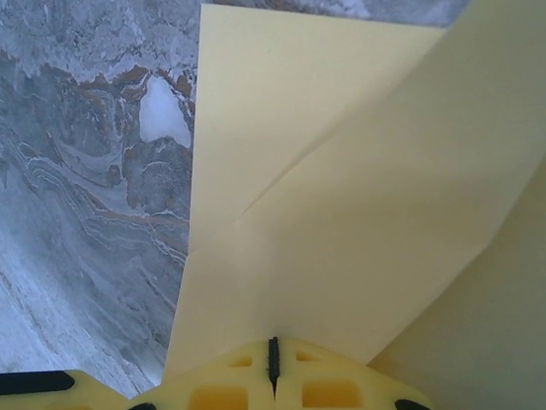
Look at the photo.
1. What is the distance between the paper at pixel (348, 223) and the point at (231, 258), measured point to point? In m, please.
0.036 metres
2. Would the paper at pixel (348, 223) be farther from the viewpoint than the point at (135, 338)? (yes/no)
No
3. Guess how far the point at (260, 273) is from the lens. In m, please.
0.092 metres
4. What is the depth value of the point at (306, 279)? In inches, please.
3.3 inches
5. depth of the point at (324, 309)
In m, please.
0.082 metres
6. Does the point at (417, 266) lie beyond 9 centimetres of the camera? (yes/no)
No
